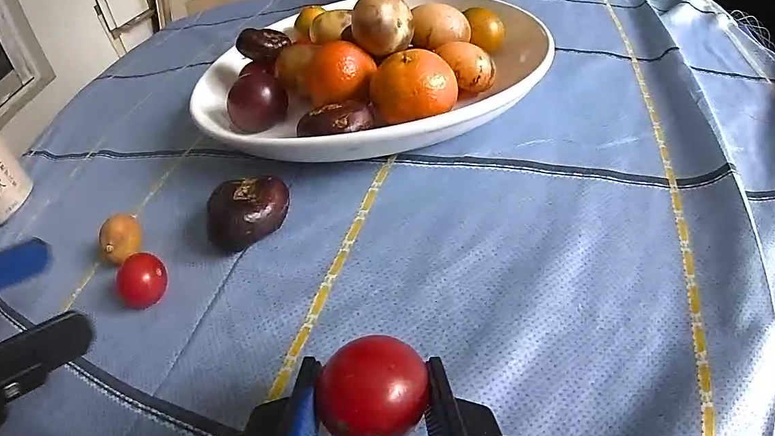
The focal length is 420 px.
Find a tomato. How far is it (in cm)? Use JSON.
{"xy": [372, 391], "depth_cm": 10.1}
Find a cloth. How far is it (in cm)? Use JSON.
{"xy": [543, 263], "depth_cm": 17.0}
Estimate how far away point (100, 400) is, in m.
0.16
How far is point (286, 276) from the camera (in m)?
0.19
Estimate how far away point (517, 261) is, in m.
0.17
